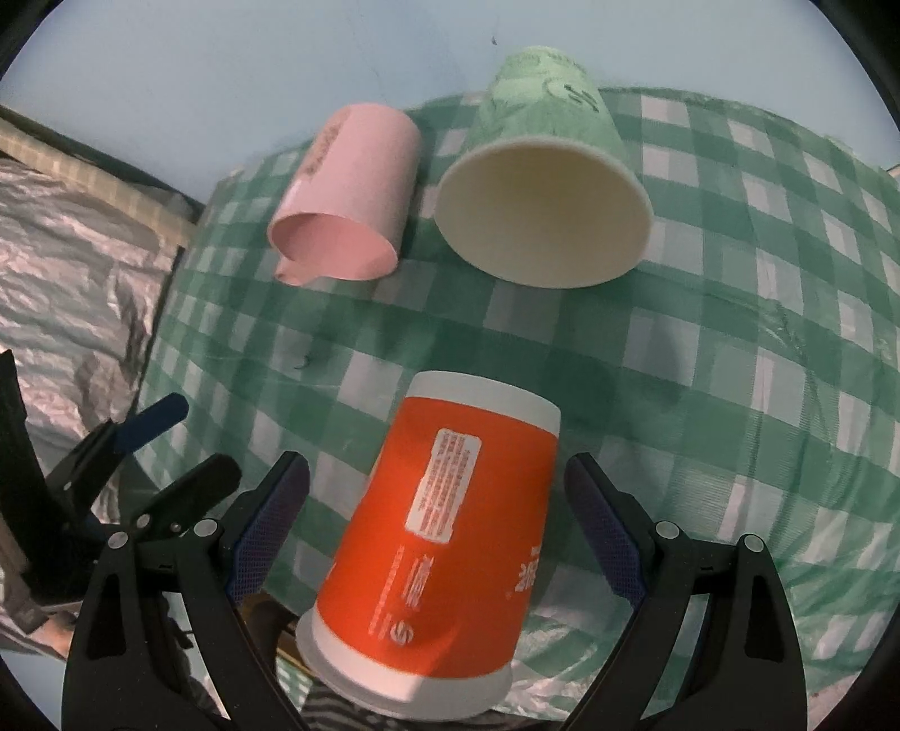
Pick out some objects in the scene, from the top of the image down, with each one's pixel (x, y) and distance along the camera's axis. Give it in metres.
pink cup: [343, 213], 0.142 m
green paper cup: [462, 242], 0.144 m

